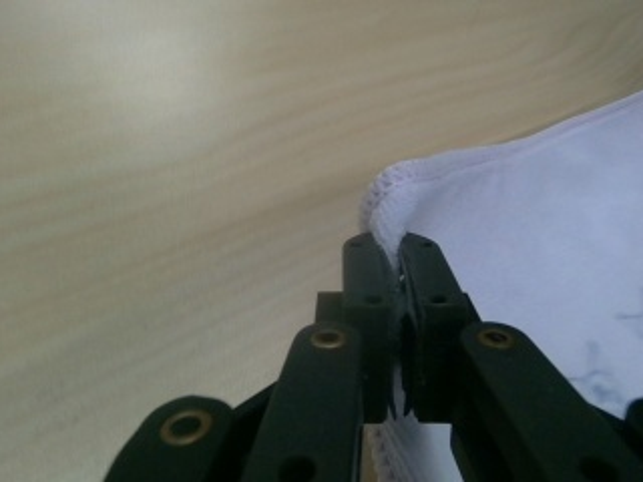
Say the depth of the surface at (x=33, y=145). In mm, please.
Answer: The depth is 171 mm.
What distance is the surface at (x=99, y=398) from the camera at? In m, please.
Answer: It's roughly 0.128 m from the lens.
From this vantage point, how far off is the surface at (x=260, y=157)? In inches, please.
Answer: 7.5 in from the camera.
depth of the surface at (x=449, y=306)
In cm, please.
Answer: Maybe 7.6 cm.
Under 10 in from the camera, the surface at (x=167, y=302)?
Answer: Yes.
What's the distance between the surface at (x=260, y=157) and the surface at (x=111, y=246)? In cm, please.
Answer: Close to 7.0 cm.
